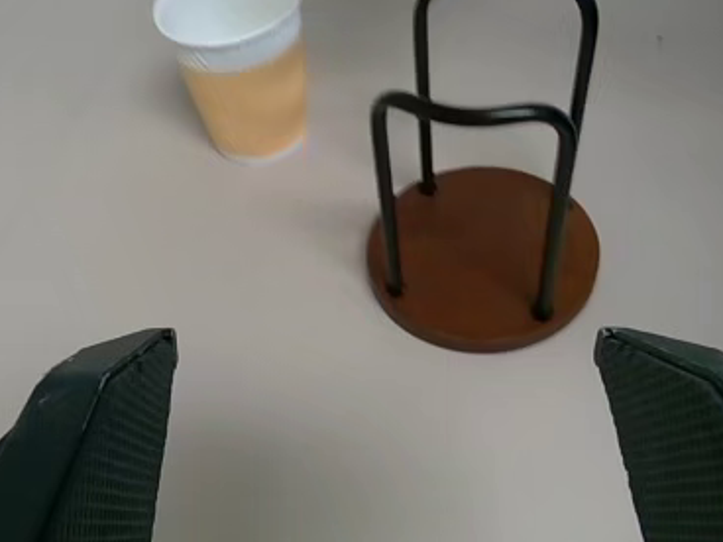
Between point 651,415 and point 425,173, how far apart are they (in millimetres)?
290

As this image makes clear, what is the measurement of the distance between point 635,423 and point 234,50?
302mm

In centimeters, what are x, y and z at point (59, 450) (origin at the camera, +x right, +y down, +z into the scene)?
(-2.7, 1.6, 6.6)

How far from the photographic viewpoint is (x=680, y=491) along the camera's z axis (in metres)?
0.083

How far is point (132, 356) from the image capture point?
0.284 feet

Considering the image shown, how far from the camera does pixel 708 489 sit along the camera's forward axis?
78 millimetres

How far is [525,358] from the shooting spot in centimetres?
33.3

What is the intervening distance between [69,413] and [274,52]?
0.320m

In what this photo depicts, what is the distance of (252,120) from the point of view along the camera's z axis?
39.7 centimetres

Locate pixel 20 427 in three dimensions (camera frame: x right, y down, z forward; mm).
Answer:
(-32, 15, 69)

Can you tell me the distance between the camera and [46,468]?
2.53 inches

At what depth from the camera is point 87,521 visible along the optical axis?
0.067 meters

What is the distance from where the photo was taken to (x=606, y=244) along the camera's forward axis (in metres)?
0.363

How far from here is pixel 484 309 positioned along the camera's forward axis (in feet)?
1.114

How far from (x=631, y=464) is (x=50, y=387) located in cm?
6.9

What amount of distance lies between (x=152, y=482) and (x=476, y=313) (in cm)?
26.0

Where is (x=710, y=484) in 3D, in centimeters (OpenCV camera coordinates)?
(3.4, 2.1, 7.7)
